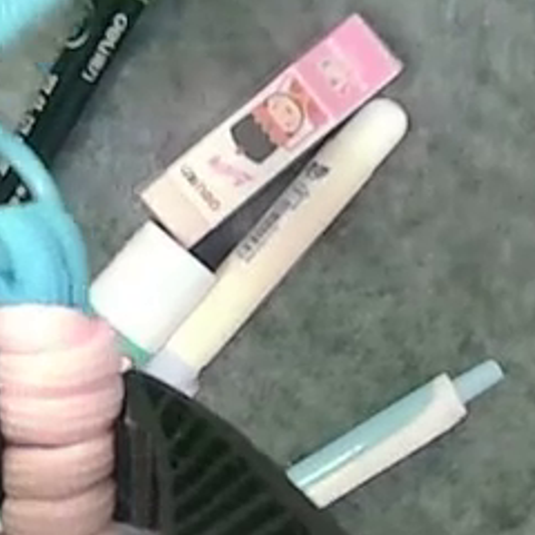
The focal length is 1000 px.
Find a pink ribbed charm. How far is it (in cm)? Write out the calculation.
Pixel: (56, 353)
Opposite edges: (3, 463), (112, 463)
Span in the image = 112 − 3 = 109 px
Actual span ≈ 1.4 cm
Depth = focal length × actual span / span in the image = 1000 × 1.4 / 109 = 12.8 cm
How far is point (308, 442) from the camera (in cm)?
23.4
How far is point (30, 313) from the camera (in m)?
0.126
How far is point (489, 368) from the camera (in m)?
0.232
